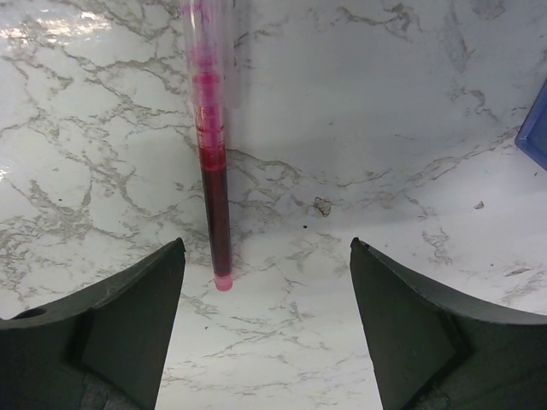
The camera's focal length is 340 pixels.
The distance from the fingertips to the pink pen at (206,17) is 9.4 centimeters.
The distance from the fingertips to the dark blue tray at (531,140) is 12.0 centimeters.
